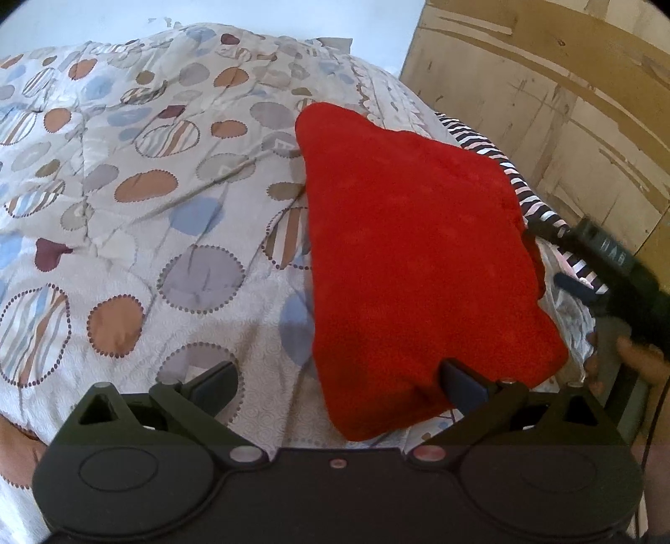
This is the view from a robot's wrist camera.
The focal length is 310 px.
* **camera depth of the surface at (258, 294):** 21.9 centimetres
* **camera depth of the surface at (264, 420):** 16.8 centimetres
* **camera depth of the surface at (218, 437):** 6.6 centimetres
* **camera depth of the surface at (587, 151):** 56.2 centimetres
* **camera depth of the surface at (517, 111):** 75.1 centimetres
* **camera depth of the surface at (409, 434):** 16.2 centimetres
